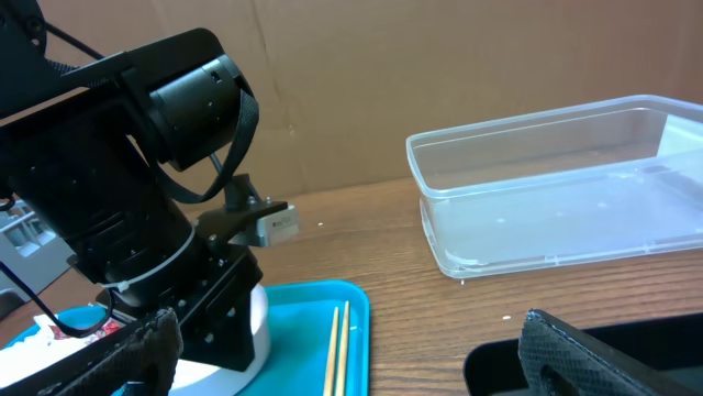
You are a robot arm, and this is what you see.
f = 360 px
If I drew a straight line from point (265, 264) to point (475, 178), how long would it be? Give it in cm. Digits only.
31.4
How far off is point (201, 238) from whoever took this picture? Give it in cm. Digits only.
22.7
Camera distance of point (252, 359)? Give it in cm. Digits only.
25.3
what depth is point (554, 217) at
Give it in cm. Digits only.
34.0
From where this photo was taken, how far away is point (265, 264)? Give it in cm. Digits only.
47.4
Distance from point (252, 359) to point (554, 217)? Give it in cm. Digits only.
29.6
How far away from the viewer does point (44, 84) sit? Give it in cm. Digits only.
14.7
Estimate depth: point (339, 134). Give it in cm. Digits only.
60.5
